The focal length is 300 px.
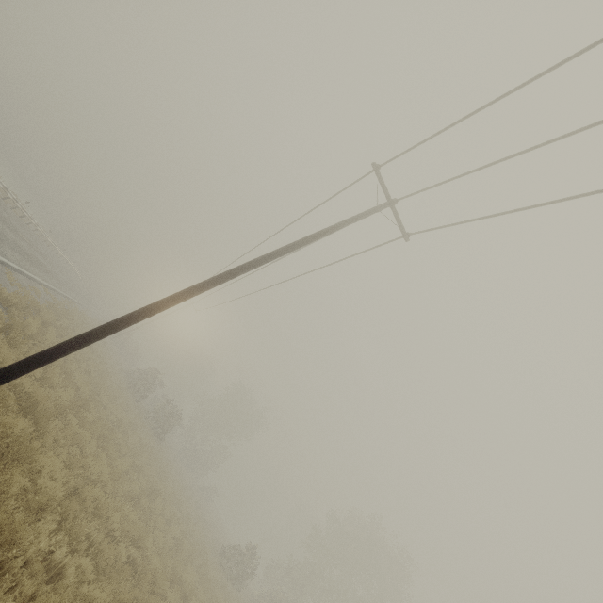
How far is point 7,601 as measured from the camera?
416cm

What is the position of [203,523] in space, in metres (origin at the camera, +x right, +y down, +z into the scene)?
(-8.56, 19.47, 26.45)

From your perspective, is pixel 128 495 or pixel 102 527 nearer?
pixel 102 527

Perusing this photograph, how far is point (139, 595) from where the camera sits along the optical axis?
23.2 feet

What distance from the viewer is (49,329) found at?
1232 centimetres

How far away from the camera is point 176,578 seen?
1015 cm

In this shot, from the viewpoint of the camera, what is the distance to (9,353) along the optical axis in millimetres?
7125

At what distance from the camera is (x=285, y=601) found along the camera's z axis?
83.4 ft

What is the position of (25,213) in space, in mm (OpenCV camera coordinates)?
(-22794, -7286, 24938)

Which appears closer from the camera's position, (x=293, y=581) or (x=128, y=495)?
(x=128, y=495)

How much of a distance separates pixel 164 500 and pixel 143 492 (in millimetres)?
5245

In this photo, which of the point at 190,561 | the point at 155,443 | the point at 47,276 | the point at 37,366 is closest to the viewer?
the point at 37,366

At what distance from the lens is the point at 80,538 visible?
6555mm

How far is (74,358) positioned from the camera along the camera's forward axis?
15.3 meters

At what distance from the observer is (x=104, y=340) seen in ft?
101

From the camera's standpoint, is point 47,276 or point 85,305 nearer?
point 47,276

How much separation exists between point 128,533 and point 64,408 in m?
4.10

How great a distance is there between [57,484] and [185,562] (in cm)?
1029

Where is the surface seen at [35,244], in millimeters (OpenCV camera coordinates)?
(-21243, -4549, 24062)

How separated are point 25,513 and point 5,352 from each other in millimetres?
3759

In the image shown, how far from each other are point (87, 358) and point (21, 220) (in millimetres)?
16645

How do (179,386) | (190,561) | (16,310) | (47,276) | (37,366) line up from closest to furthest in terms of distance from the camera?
(37,366) < (16,310) < (190,561) < (47,276) < (179,386)
